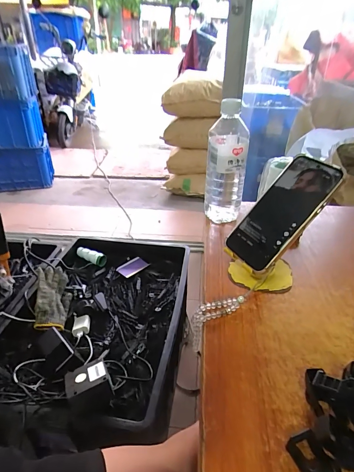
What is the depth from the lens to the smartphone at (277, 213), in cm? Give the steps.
Edges: (329, 164), (245, 264)
Actual size parallel to the image plane: about 17.6 cm
Size in the image = sqrt((329 - 245)^2 + (264 - 164)^2) = 131 px
Focal length: about 310 px
Distance from the camera = focal length * actual size / size in the image = 310 * 17.6 / 131 = 41.6 cm
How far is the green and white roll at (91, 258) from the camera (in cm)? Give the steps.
Edges: (76, 252), (106, 261)
Actual size parallel to the image plane: about 10.6 cm
Size in the image = sqrt((106 - 76)^2 + (261 - 252)^2) = 31 px
Distance from the camera = focal length * actual size / size in the image = 310 * 10.6 / 31 = 106.0 cm
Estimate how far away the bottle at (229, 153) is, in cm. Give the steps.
Edges: (231, 98), (223, 223)
Actual size parallel to the image plane: about 22.5 cm
Size in the image = sqrt((231 - 223)^2 + (223 - 98)^2) = 125 px
Distance from the camera = focal length * actual size / size in the image = 310 * 22.5 / 125 = 55.8 cm
